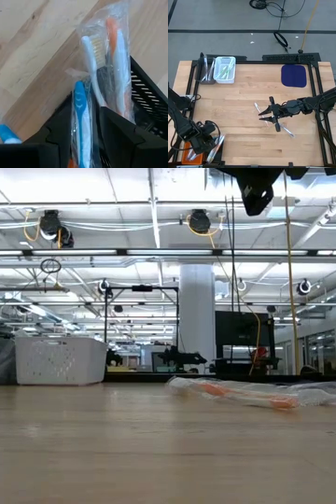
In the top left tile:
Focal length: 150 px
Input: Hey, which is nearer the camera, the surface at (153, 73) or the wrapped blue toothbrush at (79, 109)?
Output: wrapped blue toothbrush at (79, 109)
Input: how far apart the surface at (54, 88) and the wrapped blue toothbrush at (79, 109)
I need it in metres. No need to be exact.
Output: 0.08
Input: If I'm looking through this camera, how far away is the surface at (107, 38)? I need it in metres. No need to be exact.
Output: 0.11
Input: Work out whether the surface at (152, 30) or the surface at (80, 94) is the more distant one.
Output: surface at (152, 30)
